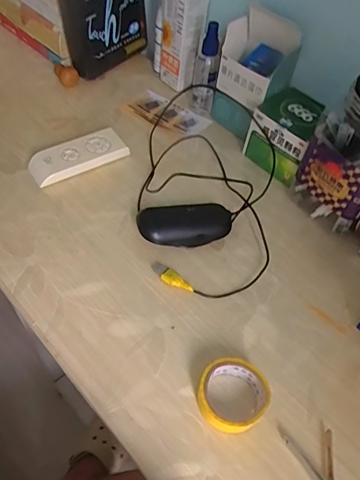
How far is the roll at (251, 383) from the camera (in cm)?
36.6
